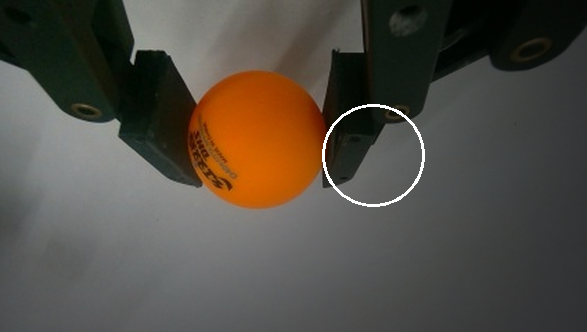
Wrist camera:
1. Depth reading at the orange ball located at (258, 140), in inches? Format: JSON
{"value_in": 2.7}
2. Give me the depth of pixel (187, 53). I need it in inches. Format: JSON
{"value_in": 4.8}
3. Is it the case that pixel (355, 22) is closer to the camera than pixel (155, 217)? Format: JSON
{"value": true}
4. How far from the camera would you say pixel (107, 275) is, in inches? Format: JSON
{"value_in": 8.2}
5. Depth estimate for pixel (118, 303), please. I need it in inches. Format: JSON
{"value_in": 8.9}
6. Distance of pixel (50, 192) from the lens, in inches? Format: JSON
{"value_in": 6.7}
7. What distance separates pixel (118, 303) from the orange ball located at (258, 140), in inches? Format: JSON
{"value_in": 9.1}
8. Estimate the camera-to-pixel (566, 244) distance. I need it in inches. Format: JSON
{"value_in": 6.4}
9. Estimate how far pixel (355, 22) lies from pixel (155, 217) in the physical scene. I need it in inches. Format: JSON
{"value_in": 5.8}
